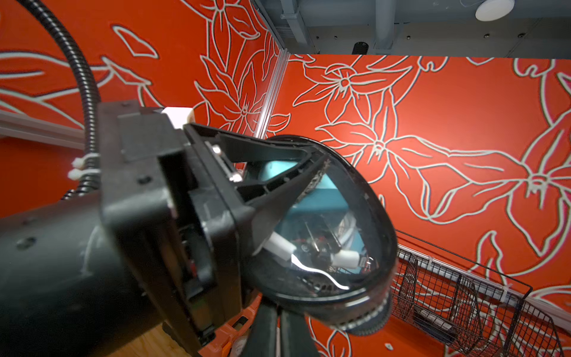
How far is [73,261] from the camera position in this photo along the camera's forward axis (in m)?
0.076

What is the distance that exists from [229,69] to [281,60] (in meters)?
0.282

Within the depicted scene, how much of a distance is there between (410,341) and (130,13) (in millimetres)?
995

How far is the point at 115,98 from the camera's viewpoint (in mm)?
402

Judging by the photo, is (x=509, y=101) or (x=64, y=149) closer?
(x=64, y=149)

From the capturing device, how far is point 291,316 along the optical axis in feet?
0.234

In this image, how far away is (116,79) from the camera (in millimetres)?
397

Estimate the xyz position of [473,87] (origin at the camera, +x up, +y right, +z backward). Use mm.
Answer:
(221, 534, -548)

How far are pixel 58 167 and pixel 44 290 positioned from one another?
42.6 cm

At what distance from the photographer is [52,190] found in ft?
1.177

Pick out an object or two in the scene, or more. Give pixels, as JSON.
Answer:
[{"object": "white cable", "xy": [344, 257]}]

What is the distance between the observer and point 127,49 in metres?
0.398

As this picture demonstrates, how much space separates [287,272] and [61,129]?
459mm

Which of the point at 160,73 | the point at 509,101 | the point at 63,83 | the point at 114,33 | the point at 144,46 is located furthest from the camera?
the point at 509,101

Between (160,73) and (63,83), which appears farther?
(160,73)

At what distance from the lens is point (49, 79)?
32.3 cm

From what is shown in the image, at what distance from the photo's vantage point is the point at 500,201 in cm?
50.4

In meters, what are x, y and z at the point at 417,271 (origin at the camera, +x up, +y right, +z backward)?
(-0.254, 0.388, -0.559)
